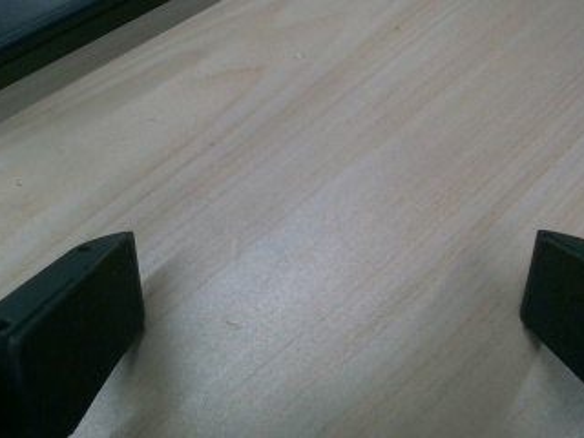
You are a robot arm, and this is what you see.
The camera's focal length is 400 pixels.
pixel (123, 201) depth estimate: 6.2in
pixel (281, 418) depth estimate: 4.8in
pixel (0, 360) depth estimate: 2.5in
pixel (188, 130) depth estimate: 6.8in
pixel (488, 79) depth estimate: 7.0in
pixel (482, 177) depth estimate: 6.1in
